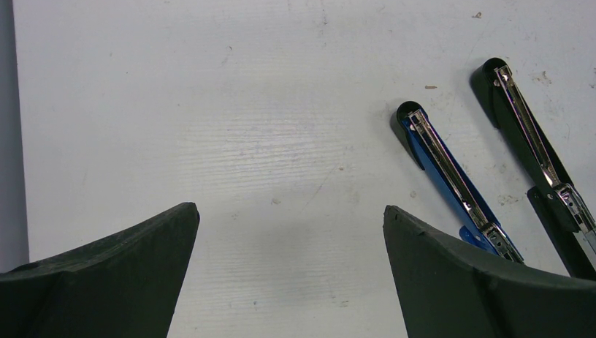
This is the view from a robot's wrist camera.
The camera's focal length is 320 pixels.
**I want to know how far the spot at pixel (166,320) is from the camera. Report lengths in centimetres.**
Approximately 11.7 cm.

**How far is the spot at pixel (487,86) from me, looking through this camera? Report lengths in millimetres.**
About 301 mm from the camera.

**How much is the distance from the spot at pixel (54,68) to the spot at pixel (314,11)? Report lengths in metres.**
roughly 0.253 m

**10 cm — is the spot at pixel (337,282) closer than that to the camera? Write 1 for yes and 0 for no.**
0

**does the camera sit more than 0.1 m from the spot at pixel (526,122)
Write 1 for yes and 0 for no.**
1

